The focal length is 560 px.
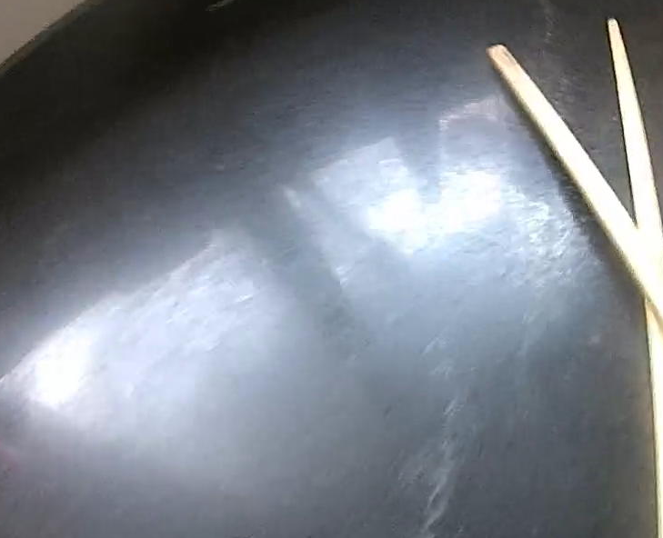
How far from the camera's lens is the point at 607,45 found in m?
0.187

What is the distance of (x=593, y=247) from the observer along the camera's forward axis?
0.465 ft

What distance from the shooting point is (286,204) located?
0.184 m

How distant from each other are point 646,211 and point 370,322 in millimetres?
85

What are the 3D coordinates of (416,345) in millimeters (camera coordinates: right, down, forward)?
(22, 20, 142)

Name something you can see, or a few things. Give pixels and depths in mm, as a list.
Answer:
- black countertop (304, 337): 154 mm

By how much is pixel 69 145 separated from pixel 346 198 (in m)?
0.169

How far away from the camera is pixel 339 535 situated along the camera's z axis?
122 mm

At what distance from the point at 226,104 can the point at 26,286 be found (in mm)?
111

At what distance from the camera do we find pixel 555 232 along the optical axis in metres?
0.148

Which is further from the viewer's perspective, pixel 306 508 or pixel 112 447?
pixel 112 447

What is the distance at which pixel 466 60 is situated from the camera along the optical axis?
200 mm

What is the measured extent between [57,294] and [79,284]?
0.040 ft

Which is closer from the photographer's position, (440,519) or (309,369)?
(440,519)

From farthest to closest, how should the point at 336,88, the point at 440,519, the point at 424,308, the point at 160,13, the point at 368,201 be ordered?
the point at 160,13
the point at 336,88
the point at 368,201
the point at 424,308
the point at 440,519

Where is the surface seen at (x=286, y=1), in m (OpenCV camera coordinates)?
(-0.031, -0.139, 0.268)

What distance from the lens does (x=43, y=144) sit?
27.4cm

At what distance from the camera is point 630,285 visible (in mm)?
132
